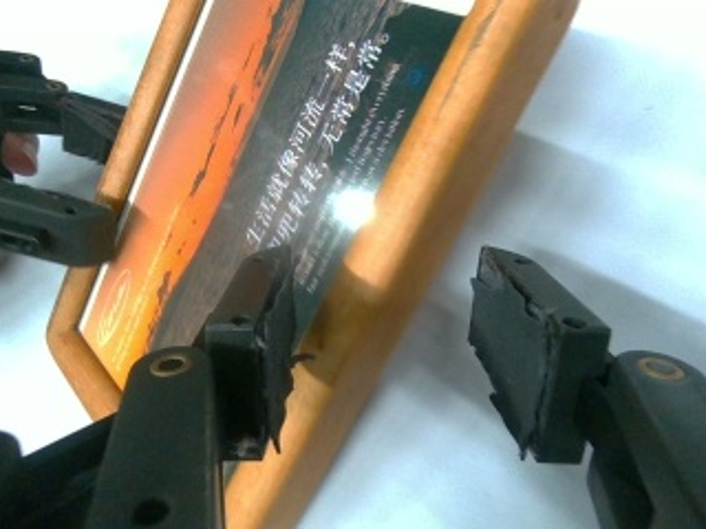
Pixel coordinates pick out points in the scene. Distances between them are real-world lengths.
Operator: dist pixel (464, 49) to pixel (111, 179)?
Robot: Approximately 12.5 centimetres.
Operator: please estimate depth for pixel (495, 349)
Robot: Approximately 9.0 centimetres.
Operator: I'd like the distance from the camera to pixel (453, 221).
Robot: Approximately 10.0 centimetres.
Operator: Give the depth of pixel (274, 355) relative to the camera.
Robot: Approximately 7.7 centimetres.
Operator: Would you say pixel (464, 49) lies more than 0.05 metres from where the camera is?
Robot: Yes.
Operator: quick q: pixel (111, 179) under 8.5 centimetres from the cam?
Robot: No.
